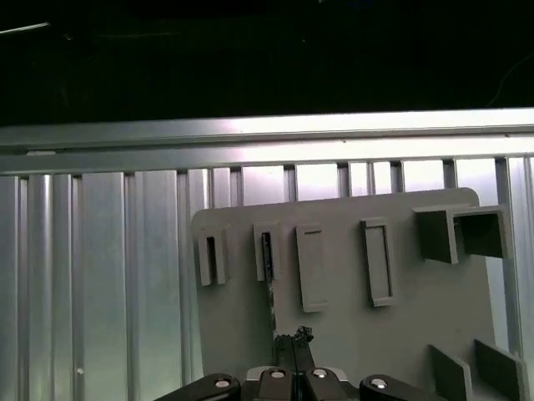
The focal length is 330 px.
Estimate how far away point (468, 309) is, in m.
0.23
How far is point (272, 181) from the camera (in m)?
0.24
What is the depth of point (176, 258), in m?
0.24
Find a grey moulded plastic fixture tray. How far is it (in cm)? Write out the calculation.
Position in the image: (382, 271)
Endpoints: (199, 316), (489, 294)
Size in pixels = √((489 − 199)² + (316 − 294)²) = 291 px
Real size ≈ 20.7 cm
Distance from the camera = focal length × real size / size in pixels = 330 × 20.7 / 291 = 23.5 cm
